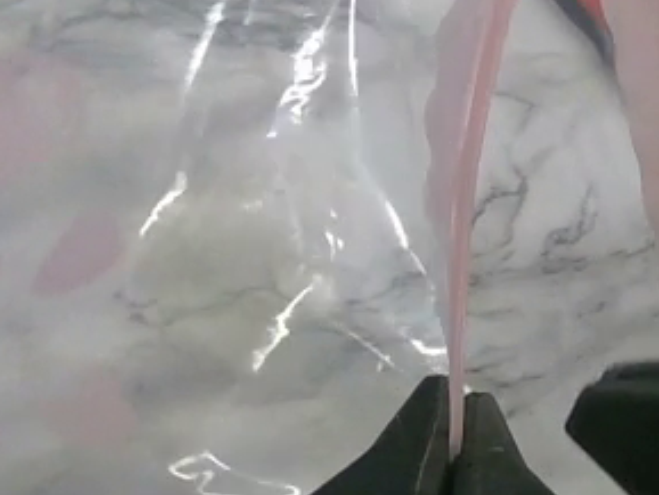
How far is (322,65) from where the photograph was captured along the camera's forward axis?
12.46 inches

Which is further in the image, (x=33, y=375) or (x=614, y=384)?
(x=33, y=375)

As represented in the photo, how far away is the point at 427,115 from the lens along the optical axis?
0.31m

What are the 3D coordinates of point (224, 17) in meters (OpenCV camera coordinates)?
(-0.034, -0.078, 0.320)

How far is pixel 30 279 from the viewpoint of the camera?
328 mm

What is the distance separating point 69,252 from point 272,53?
0.319 feet

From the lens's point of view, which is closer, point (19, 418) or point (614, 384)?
point (614, 384)

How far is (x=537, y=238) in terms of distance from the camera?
310mm

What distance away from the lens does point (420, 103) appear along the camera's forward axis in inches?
12.33

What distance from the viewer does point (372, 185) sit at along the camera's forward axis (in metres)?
0.32

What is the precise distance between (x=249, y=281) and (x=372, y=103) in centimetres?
7.5

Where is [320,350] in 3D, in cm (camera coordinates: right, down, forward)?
(-0.2, 3.6, 31.8)

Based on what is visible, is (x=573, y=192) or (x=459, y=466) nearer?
(x=459, y=466)

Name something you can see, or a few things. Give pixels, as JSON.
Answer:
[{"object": "clear zip-top bag", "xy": [99, 153]}, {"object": "pinkish zipper", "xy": [468, 87]}]

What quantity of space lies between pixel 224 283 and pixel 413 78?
0.317 ft

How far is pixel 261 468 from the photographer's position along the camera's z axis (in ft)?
1.05

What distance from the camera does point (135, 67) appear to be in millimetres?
323

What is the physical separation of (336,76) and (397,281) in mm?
74
